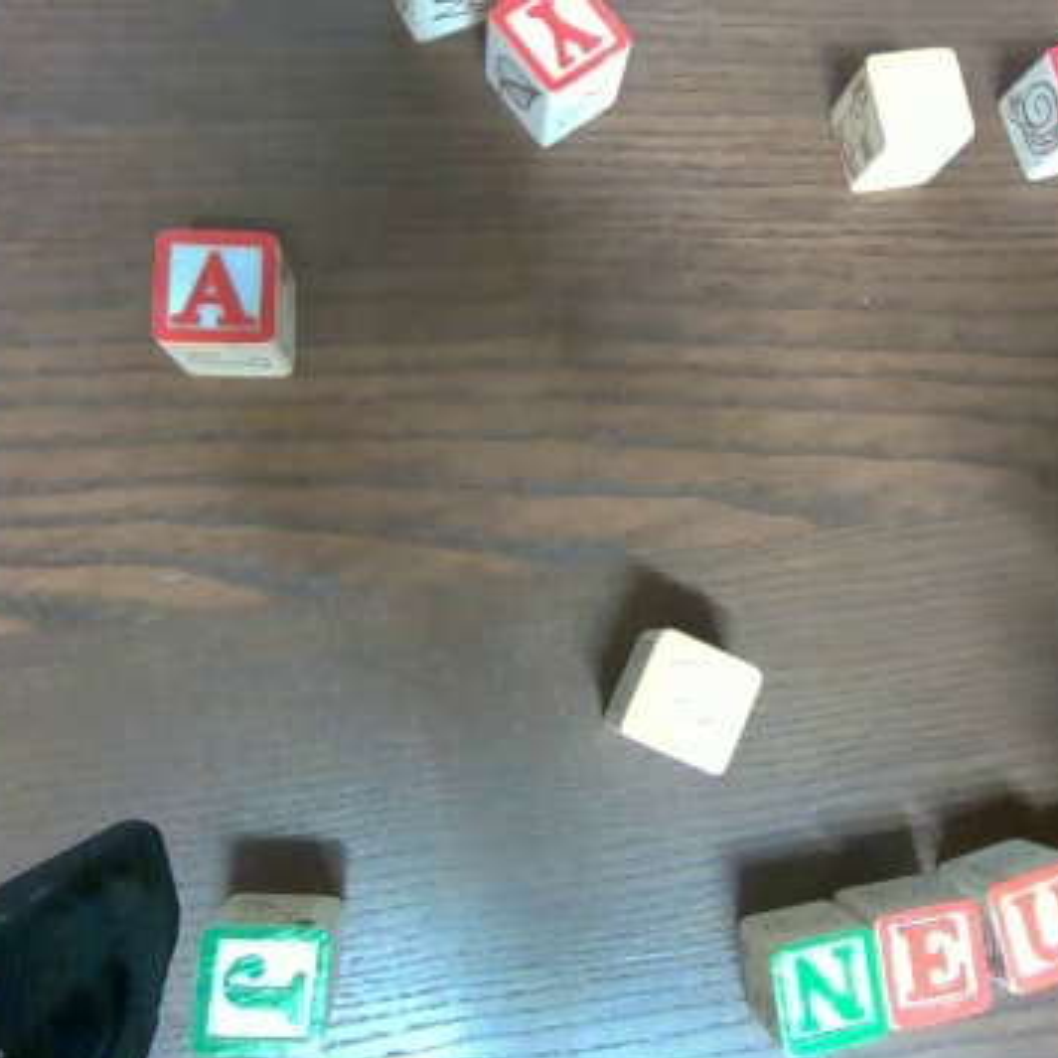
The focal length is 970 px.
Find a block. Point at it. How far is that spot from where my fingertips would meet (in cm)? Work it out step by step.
Where the fingertips would meet: pixel (622, 881), depth ≈ 9.5 cm
Block: pixel (689, 683), depth ≈ 25.7 cm
Ahead = object depth - fingertip depth = 25.7 - 9.5 = 16.2 cm
Right of the fingertips ≈ 1.6 cm
Down from the fingertips ≈ 0.5 cm
Total distance = sqrt(ahead^2 + right^2 + down^2) = sqrt(16.2^2 + 1.6^2 + 0.5^2) = 16.3 cm
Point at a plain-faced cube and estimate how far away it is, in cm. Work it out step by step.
Position in the image: (901, 117)
Opposite edges: (888, 55), (917, 183)
Span in pixels = sqrt((917 - 888)^2 + (183 - 55)^2) = 131 px
Actual span ≈ 4.0 cm
Distance = focal length * actual span / span in pixels = 970 * 4.0 / 131 = 29.6 cm
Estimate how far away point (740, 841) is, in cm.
28.5
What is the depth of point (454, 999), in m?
0.27
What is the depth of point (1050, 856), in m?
0.28
